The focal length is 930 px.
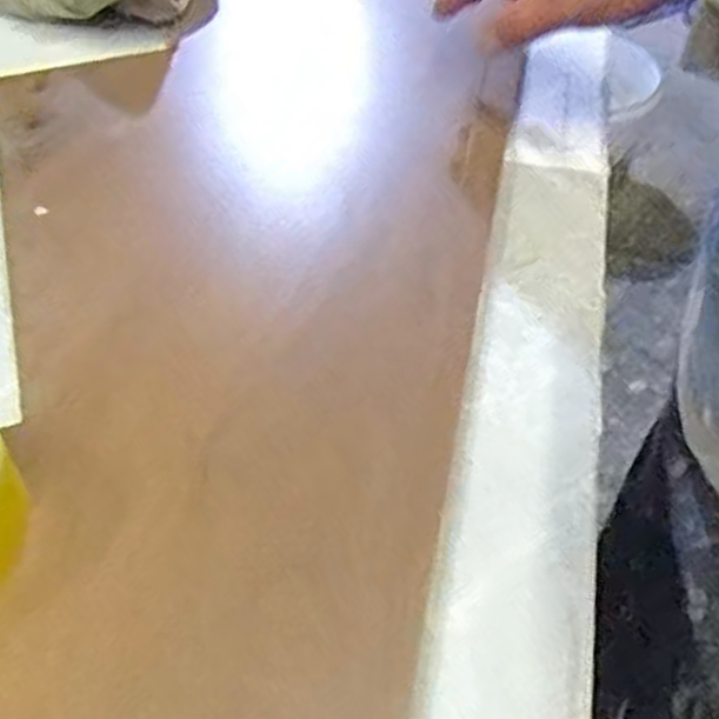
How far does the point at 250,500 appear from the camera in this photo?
16.07 inches

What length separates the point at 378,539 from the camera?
399mm

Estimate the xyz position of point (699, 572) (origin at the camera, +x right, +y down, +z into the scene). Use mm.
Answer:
(188, 117, 538)

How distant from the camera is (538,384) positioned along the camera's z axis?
0.457 metres

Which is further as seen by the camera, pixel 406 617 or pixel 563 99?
pixel 563 99

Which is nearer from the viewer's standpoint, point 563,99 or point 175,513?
point 175,513

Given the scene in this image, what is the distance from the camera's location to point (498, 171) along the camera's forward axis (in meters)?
0.551

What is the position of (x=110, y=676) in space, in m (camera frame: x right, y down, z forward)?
(-0.093, 0.117, 0.353)

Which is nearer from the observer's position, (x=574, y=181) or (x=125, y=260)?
(x=125, y=260)

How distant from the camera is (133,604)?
1.224ft

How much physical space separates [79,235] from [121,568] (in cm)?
21.1

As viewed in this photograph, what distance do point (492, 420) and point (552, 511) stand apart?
0.167ft

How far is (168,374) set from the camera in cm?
44.8

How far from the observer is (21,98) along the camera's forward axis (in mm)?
586

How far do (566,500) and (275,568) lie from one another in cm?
13.0

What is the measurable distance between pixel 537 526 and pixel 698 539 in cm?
18.1

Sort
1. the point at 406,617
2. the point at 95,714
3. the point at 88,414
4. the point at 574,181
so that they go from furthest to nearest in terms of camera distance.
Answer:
the point at 574,181 > the point at 88,414 > the point at 406,617 > the point at 95,714

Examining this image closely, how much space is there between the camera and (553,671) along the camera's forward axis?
369 millimetres

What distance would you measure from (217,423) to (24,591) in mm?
110

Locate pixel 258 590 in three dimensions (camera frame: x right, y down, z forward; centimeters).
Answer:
(-4.1, 9.2, 38.2)

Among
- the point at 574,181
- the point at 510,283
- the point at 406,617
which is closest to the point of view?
the point at 406,617

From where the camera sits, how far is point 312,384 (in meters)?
0.449

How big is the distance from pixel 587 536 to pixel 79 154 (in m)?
0.366
